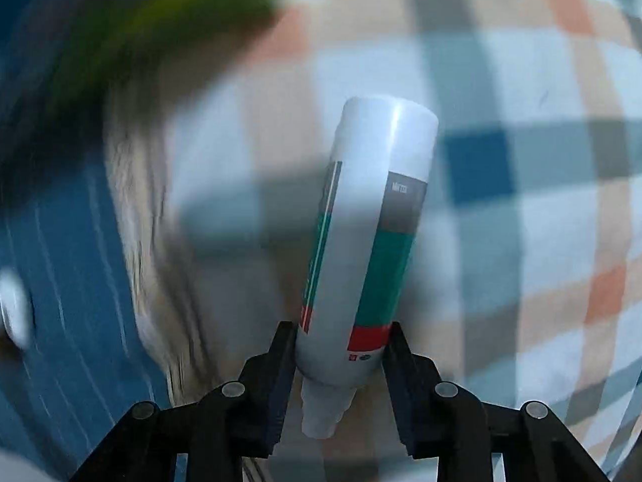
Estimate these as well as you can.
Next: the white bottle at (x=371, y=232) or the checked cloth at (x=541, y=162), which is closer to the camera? The white bottle is nearer the lens.
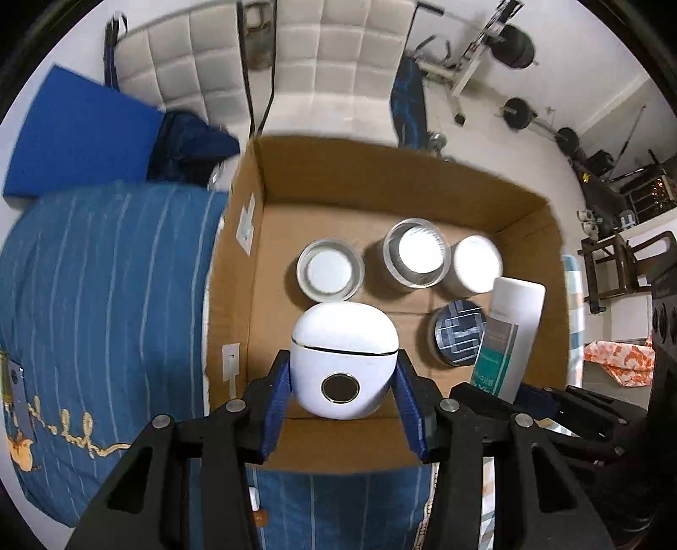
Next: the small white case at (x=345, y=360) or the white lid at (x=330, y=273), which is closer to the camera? The small white case is nearer the lens.
